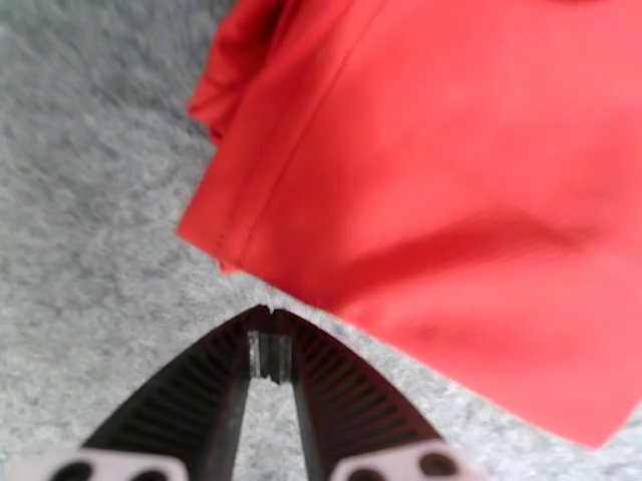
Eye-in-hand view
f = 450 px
Which sits in front relative to the camera, point (267, 364) or point (75, 224)?
Point (267, 364).
I want to know how far point (112, 54) is from the camera. (Unit: centimetres)
Approx. 14.6 centimeters.
what depth is point (179, 85) at
(Unit: centimetres)
Approx. 14.9 centimeters.
So how far away from us is point (583, 227) in this picture? (Unit: centimetres)
Approx. 15.5 centimeters.
Of point (326, 383) and point (456, 89), is the latter farther from the camera? (Y/N)
Y.
Please give distance of point (267, 364) from point (112, 54). (Unit: centimetres)
Approx. 10.9 centimeters.
